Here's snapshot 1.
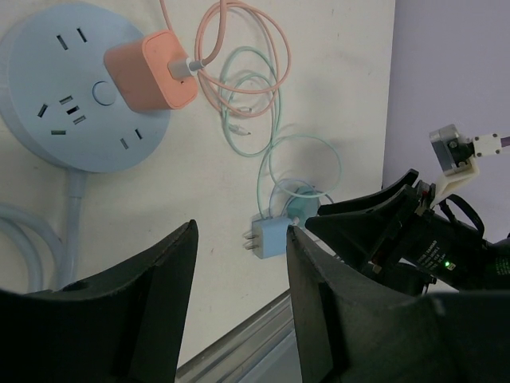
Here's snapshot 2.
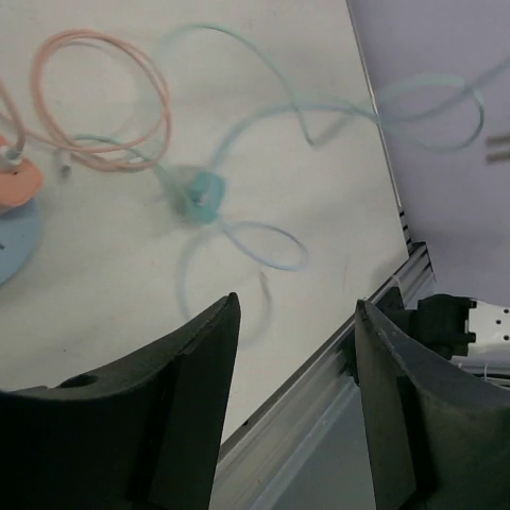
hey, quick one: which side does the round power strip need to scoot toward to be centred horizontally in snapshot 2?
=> right
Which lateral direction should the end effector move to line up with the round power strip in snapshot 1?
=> left
